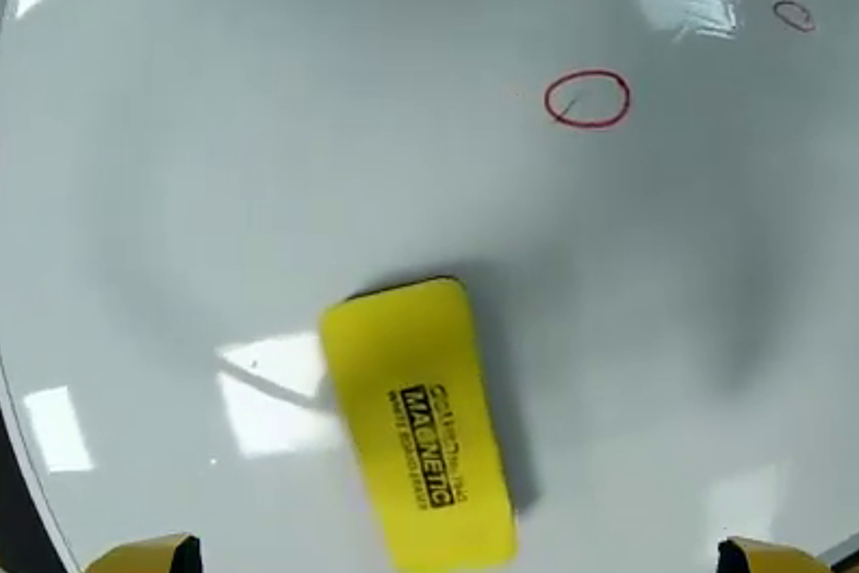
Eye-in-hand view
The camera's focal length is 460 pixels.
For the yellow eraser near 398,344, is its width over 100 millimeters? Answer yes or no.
No
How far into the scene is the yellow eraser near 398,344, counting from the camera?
Estimated at 147 millimeters.
